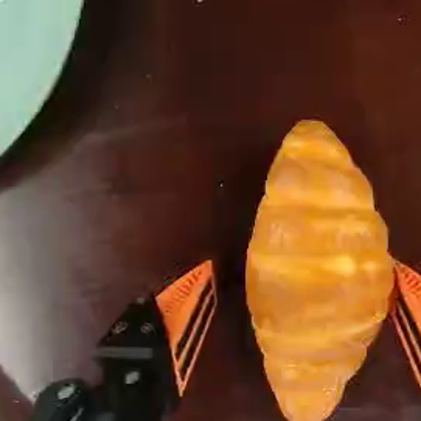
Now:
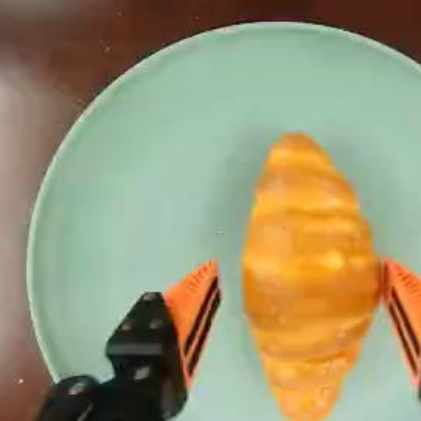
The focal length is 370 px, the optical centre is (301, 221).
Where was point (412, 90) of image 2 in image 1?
out of view
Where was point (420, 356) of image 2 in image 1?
on the gripper
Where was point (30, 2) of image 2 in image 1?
out of view
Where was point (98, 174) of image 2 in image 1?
out of view
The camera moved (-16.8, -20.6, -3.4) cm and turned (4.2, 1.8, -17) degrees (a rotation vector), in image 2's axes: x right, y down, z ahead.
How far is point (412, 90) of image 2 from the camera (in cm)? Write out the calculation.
Match in image 1: out of view, so can't triangulate
Depth by eye ~ 18.2 cm
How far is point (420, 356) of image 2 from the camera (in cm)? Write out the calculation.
Match in image 1: it moves with the camera, so can't triangulate
Depth by eye ~ 14.0 cm
